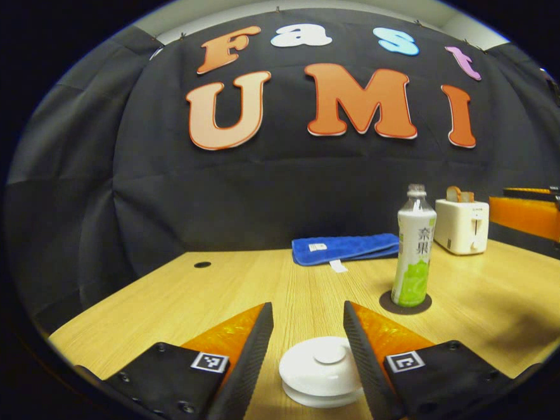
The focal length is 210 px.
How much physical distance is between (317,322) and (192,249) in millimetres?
593

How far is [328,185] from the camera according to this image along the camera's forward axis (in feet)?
2.077

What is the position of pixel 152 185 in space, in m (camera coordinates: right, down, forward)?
(-0.475, -0.109, 0.640)

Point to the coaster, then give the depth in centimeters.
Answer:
[388, 303], 28.9 centimeters

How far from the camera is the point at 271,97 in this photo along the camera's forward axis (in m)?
0.576

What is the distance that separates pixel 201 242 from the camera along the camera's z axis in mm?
708

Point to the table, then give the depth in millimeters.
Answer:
(185,299), 371 millimeters

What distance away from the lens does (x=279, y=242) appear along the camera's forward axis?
0.704 metres

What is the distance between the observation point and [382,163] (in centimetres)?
58.2

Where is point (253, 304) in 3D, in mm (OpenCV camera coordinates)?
(-58, 209, 358)

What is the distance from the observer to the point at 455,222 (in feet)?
1.300

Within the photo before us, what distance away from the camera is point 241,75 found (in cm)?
56.5

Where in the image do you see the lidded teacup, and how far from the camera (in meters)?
(322, 372), 0.110 meters

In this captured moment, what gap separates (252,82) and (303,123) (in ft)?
0.846

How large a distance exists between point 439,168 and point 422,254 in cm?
46.8

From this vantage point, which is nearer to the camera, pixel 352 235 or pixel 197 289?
pixel 197 289

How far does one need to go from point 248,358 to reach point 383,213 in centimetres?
66.0

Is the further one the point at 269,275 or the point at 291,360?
the point at 269,275

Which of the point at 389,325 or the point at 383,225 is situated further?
the point at 383,225

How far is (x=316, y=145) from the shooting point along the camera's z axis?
60.7cm
